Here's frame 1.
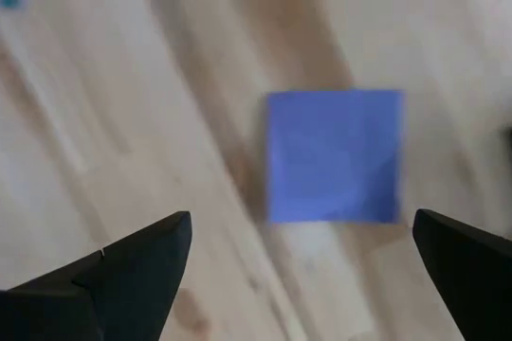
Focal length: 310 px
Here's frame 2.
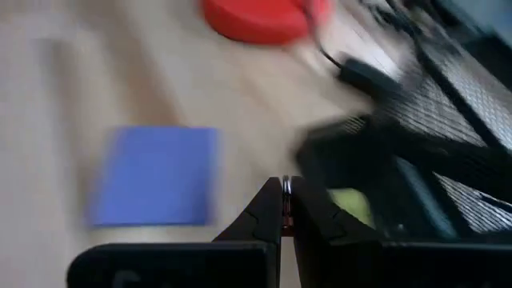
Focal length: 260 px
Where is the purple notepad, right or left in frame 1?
right
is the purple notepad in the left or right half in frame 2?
left
